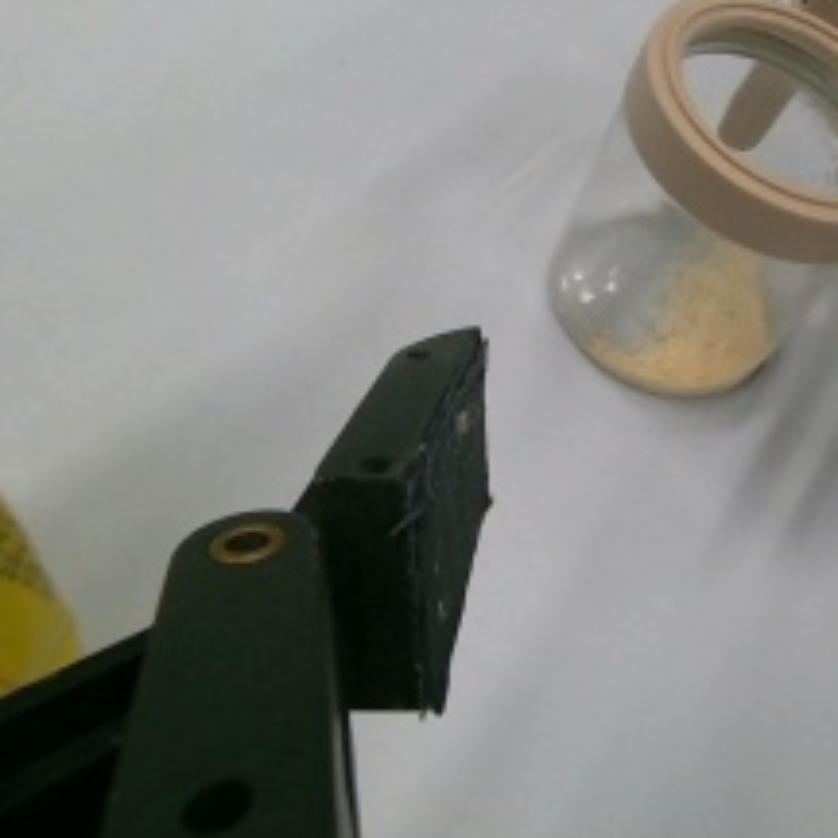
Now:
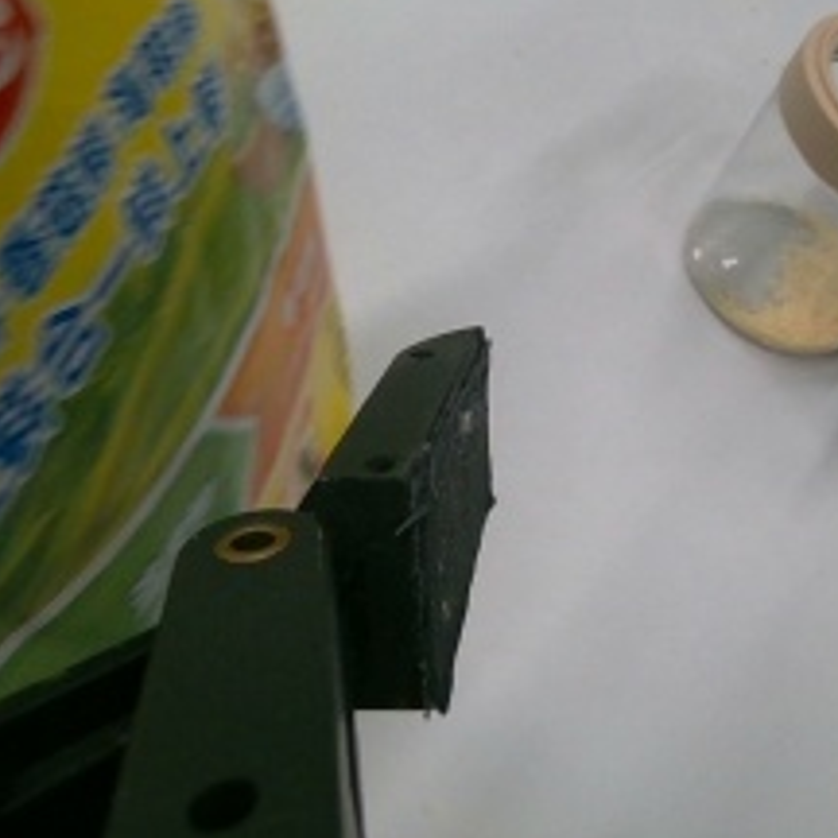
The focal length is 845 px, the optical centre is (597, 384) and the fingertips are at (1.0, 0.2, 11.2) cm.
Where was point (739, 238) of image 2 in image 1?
[614, 263]
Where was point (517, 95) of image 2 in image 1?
[345, 111]
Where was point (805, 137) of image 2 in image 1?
[656, 158]
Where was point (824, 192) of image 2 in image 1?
[688, 219]
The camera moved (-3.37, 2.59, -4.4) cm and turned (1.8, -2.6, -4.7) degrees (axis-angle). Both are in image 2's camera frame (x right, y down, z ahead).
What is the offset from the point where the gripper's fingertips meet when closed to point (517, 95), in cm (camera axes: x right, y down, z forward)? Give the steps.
Same point in image 1: (345, 111)
Lens distortion: small
Corrected for the turn = (345, 111) rotated by (-1.8, 2.6, 4.7) degrees = (410, 125)
Disparity in x = 410 − 517 = -107 px
Pixels from centre = 410 − 597 = -187 px
Depth = (focal length × move right − pixels from centre × move ahead) / disparity = (845 × (-3.37) − (-187) × (-4.4)) / (-107) = (-2847.65 − 822.8) / (-107) = -3670.45 / (-107) = 34.3 cm
Right of the camera = (x − centre x) × depth / focal length = (517 − 597) × 34.3 / 845 = -3.2 cm
Down from the camera = (y − centre y) × depth / focal length = (95 − 384) × 34.3 / 845 = -11.7 cm
From the fingertips = (right, down, depth) − fingertips = (-3.2, -11.7, 34.3) − (1.0, 0.2, 11.2) = (-4.2, -11.9, 23.1) cm
Would closing now pinch that exact spot? no
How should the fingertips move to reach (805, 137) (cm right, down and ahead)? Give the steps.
Same point in image 1: (656, 158)
Lens distortion: small
Corrected for the turn = (656, 158) rotated by (-1.8, 2.6, 4.7) degrees = (711, 192)
Disparity in x = 711 − 805 = -94 px
Pixels from centre = 711 − 597 = 114 px
Depth = (focal length × move right − pixels from centre × move ahead) / disparity = (845 × (-3.37) − 114 × (-4.4)) / (-94) = (-2847.65 − (-501.6)) / (-94) = -2346.05 / (-94) = 25.0 cm
Right of the camera = (x − centre x) × depth / focal length = (805 − 597) × 25.0 / 845 = 6.2 cm
Down from the camera = (y − centre y) × depth / focal length = (137 − 384) × 25.0 / 845 = -7.3 cm
From the fingertips = (right, down, depth) − fingertips = (6.2, -7.3, 25.0) − (1.0, 0.2, 11.2) = (5.2, -7.5, 13.8) cm
Would closing now pinch that exact spot? no
